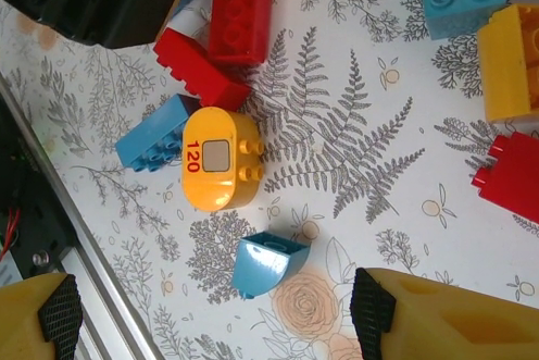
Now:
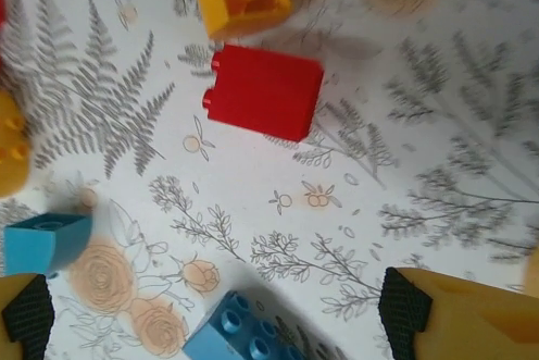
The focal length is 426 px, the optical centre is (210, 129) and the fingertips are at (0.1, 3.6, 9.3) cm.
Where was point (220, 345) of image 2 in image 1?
out of view
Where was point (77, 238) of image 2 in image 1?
[297, 264]
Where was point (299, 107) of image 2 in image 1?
out of view
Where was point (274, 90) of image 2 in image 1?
out of view
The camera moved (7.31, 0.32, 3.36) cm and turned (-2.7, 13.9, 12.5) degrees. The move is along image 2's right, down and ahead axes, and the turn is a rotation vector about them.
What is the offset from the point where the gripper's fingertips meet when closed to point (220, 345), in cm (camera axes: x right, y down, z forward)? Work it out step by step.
Match in image 1: out of view, so can't triangulate
Estimated depth ≈ 17.5 cm
Right of the camera = (x - centre x) * depth / focal length = (220 - 210) * 17.5 / 426 = 0.4 cm
Down from the camera = (y - centre y) * depth / focal length = (345 - 129) * 17.5 / 426 = 8.9 cm
Offset = (right, down, depth) - fingertips = (0.4, 8.9, 17.5) - (0.1, 3.6, 9.3) = (0.3, 5.3, 8.2) cm
Is that point where the fingertips would close? no
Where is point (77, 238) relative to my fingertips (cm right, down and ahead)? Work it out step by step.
Match in image 1: (297, 264)
Lens distortion: small
Corrected for the turn = (297, 264) rotated by (2.7, -13.9, -12.5) degrees = (217, 229)
Parallax in x = 217 - 77 = 140 px
Pixels from centre = 217 - 210 = 7 px
Depth = (focal length * move right - pixels from centre * move ahead) / parallax = (426 * 7.31 - 7 * 3.36) / 140 = (3114.06 - 23.52) / 140 = 3090.54 / 140 = 22.1 cm
Right of the camera = (x - centre x) * depth / focal length = (77 - 210) * 22.1 / 426 = -6.9 cm
Down from the camera = (y - centre y) * depth / focal length = (238 - 129) * 22.1 / 426 = 5.7 cm
Offset = (right, down, depth) - fingertips = (-6.9, 5.7, 22.1) - (0.1, 3.6, 9.3) = (-7.0, 2.1, 12.8) cm
Is that point where the fingertips would close? no
